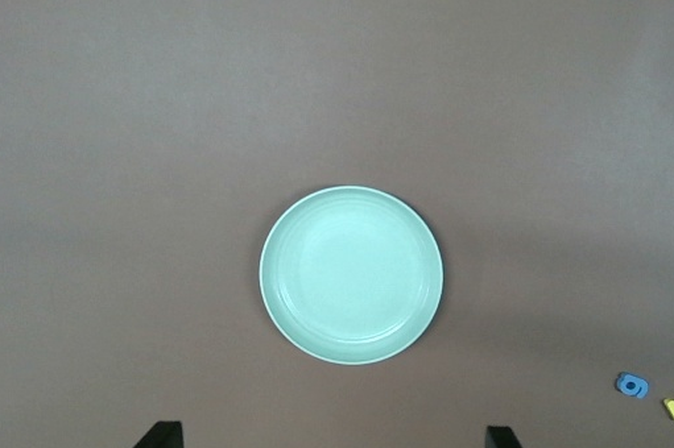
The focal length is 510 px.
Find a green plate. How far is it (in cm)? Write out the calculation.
Pixel: (351, 274)
Edge pixels: (287, 211), (415, 339)
Apparent span = sqrt((415 - 287)^2 + (339 - 211)^2) = 181 px
True span: about 19.9 cm
Depth = focal length * true span / apparent span = 510 * 19.9 / 181 = 56.1 cm
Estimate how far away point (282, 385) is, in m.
0.611
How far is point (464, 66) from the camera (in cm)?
53.4
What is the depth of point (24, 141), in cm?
56.3
